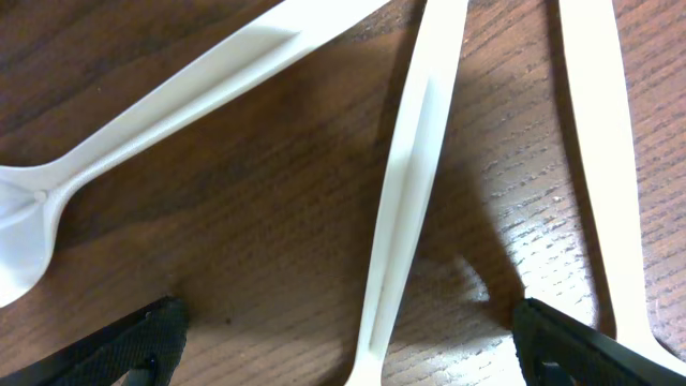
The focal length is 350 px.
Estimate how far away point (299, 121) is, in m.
0.084
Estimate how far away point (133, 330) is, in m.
0.075
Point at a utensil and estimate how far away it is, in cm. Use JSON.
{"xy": [590, 25], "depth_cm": 7.7}
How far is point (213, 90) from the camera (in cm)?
8.1
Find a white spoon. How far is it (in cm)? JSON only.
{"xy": [427, 92], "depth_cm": 8.0}
